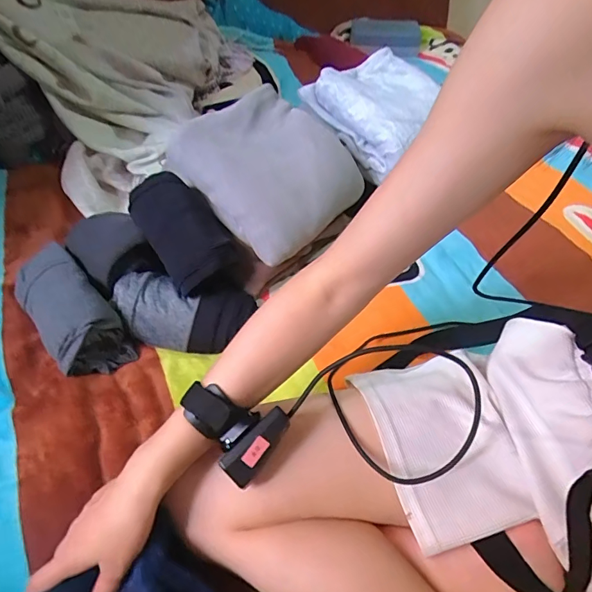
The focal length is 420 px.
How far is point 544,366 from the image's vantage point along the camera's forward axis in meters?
0.42

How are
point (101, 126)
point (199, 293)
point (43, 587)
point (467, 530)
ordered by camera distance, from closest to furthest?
point (43, 587)
point (467, 530)
point (199, 293)
point (101, 126)

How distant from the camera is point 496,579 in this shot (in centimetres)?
37.7

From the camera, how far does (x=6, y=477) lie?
456 mm

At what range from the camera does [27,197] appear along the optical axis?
2.492 feet

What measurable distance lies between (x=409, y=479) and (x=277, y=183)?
0.45 m

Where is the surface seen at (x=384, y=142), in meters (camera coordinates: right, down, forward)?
(0.145, -0.250, 0.694)

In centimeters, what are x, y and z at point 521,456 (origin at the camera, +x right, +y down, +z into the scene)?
(21.2, 15.1, 39.9)

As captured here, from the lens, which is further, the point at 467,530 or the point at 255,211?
the point at 255,211

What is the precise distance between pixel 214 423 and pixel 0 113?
2.556ft

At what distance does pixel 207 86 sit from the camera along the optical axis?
1.01m

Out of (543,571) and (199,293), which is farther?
(199,293)

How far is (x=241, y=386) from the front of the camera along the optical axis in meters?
0.36

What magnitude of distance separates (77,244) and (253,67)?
734mm

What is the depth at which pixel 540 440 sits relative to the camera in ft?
1.28

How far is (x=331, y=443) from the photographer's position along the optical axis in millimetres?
421

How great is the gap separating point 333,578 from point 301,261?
1.476ft

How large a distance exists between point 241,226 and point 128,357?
237 mm

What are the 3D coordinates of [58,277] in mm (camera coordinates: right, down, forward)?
(-318, -24, 569)

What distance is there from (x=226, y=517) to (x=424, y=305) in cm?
43.9

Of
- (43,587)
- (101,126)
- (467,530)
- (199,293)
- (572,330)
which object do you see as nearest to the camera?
(43,587)

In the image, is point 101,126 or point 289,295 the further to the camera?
point 101,126

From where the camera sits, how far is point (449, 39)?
1.42 m
